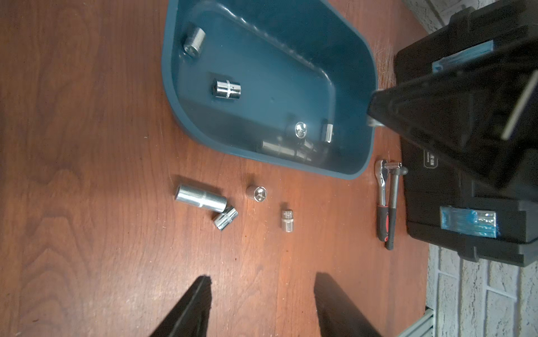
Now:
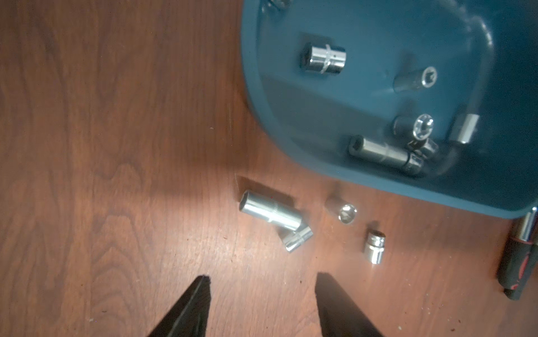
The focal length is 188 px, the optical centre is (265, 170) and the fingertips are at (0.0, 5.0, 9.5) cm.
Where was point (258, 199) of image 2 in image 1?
[189, 189]
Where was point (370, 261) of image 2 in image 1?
[286, 232]
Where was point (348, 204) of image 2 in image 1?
[261, 187]
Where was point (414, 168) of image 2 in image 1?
[300, 159]
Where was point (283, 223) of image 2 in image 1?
[211, 206]
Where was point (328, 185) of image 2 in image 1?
[246, 177]
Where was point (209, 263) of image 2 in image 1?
[151, 252]
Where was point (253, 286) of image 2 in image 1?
[194, 269]
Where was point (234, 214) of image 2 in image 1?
[170, 206]
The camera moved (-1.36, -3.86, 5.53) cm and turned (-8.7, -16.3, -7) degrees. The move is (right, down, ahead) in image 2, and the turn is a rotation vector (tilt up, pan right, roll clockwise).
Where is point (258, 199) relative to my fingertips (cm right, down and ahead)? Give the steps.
In image 1: (189, 189)
Lens distortion: small
With the camera's turn undone = (189, 189) rotated by (8.7, 16.3, 7) degrees = (246, 154)
Shift in y = 154 - 199 = -45 px
Pixels from centre = 154 - 170 = -16 px
Depth = (focal length * move down - pixels from centre * move ahead) / shift = (188 * (-3.86) - (-16) * 5.53) / (-45) = (-725.68 - (-88.48)) / (-45) = -637.2 / (-45) = 14.2 cm
Right of the camera ~ -0.6 cm
Down from the camera ~ 2.0 cm
Offset = (right, down, depth) - fingertips = (-0.6, 2.0, 14.2) - (0.0, 5.0, 9.5) = (-0.6, -3.0, 4.7) cm
Is that point where the fingertips would close? no
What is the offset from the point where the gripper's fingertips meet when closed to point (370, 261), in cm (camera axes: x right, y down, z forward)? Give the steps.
In image 1: (286, 232)
Lens distortion: small
With the camera's turn undone = (286, 232) rotated by (8.7, 16.3, 7) degrees = (335, 210)
Shift in y = 210 - 261 = -51 px
Pixels from centre = 210 - 170 = 40 px
Depth = (focal length * move down - pixels from centre * move ahead) / shift = (188 * (-3.86) - 40 * 5.53) / (-51) = (-725.68 - 221.2) / (-51) = -946.88 / (-51) = 18.6 cm
Right of the camera ~ 10.4 cm
Down from the camera ~ 8.4 cm
Offset = (right, down, depth) - fingertips = (10.4, 8.4, 18.6) - (0.0, 5.0, 9.5) = (10.4, 3.4, 9.1) cm
Is that point where the fingertips would close? no
